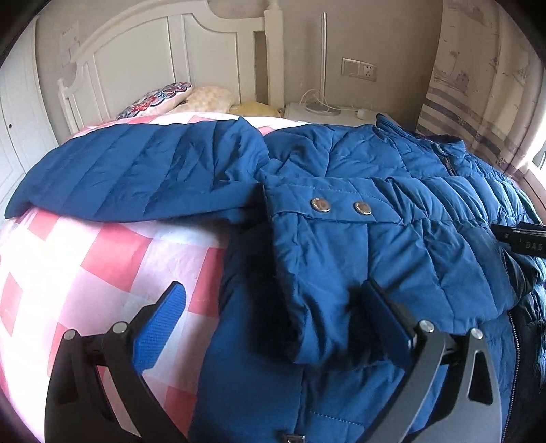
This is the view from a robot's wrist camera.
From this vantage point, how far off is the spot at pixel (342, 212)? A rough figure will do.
About 13 cm.
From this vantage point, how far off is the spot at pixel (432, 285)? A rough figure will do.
About 10 cm.
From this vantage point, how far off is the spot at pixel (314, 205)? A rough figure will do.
About 13 cm.
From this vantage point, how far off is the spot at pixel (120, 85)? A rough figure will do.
About 73 cm.
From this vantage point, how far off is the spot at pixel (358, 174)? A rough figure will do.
About 20 cm.
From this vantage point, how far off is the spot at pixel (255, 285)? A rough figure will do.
About 12 cm.
